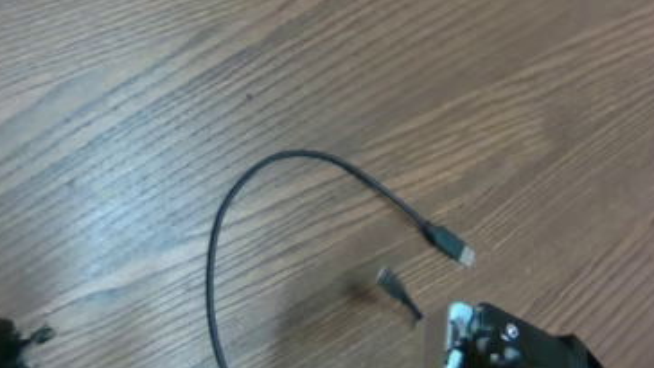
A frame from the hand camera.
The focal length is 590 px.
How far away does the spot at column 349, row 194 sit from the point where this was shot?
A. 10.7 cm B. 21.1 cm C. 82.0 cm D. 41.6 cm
D
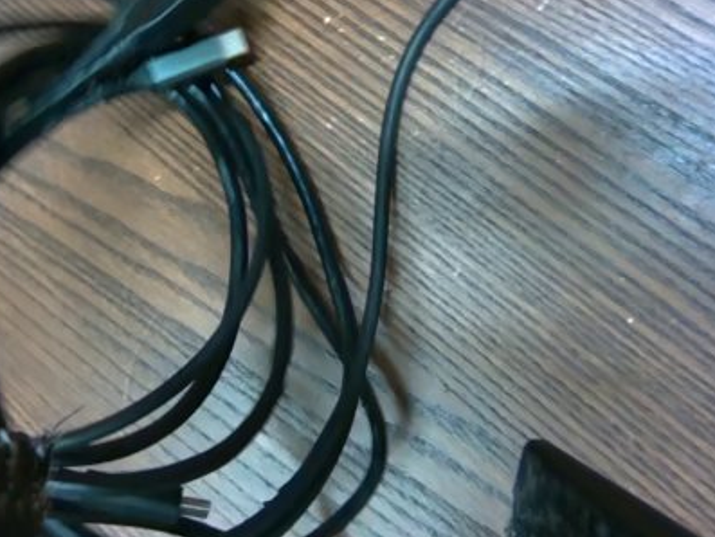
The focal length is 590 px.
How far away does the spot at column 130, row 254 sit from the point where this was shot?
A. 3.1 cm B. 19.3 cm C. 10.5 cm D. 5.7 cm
B
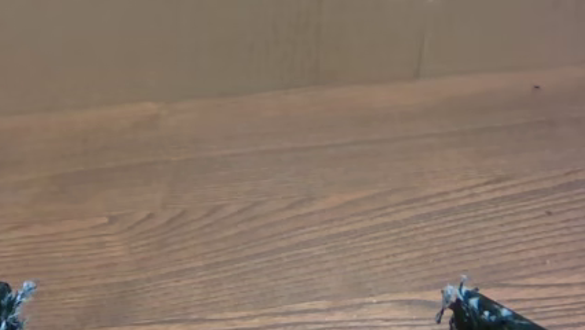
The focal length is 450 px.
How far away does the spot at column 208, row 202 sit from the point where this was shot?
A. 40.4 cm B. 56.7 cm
A
